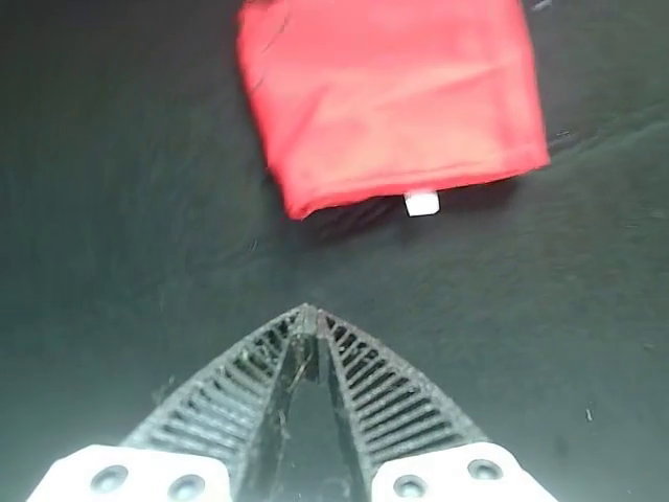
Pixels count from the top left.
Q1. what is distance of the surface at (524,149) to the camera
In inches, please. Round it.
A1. 10 in.

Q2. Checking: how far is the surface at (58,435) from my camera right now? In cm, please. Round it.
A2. 28 cm.

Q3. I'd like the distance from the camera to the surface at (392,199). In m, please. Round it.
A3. 0.29 m.

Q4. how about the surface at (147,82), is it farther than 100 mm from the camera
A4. Yes.

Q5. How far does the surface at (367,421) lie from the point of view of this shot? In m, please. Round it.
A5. 0.09 m.

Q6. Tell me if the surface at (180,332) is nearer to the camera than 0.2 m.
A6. No.

